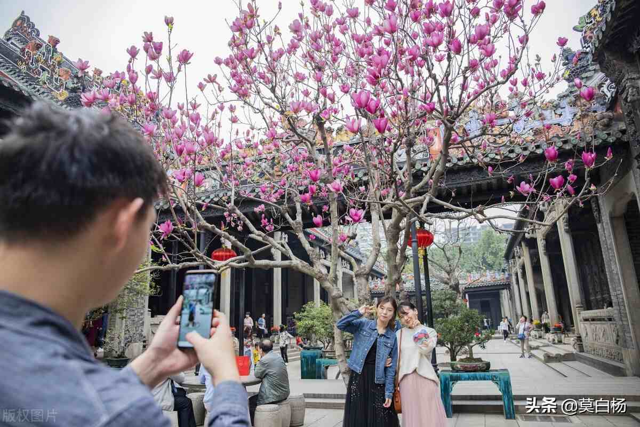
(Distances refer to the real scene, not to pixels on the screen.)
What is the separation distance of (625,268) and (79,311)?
10.3m

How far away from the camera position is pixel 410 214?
4.39 m

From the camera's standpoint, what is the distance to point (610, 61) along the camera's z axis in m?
7.02

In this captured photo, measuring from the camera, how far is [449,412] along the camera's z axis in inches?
262

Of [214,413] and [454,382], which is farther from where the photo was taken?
[454,382]

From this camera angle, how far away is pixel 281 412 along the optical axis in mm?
5953

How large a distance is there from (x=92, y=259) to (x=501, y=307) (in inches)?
1601

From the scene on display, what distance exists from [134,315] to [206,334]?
12585mm

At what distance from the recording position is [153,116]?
17.6 feet

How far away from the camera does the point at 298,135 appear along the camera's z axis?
4406mm

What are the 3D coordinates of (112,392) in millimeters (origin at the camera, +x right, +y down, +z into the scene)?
(-285, 246, 578)

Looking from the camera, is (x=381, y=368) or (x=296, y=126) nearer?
(x=381, y=368)

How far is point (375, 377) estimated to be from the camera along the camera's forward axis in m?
4.01

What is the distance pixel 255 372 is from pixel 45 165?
5.67 m

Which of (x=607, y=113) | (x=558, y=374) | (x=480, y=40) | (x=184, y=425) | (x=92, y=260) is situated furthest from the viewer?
(x=558, y=374)

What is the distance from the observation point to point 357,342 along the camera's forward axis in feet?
13.5

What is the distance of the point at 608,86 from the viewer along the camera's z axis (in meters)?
7.97

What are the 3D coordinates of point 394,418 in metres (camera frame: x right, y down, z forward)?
(0.70, 1.94, 3.97)

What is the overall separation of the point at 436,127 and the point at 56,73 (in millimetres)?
10330

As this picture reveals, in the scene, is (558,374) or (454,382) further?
(558,374)

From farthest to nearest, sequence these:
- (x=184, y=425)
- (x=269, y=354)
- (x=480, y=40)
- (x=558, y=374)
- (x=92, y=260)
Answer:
(x=558, y=374)
(x=269, y=354)
(x=184, y=425)
(x=480, y=40)
(x=92, y=260)

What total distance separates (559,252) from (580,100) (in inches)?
508

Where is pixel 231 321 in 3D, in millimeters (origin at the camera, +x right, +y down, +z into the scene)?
(-3808, 4608, 18031)
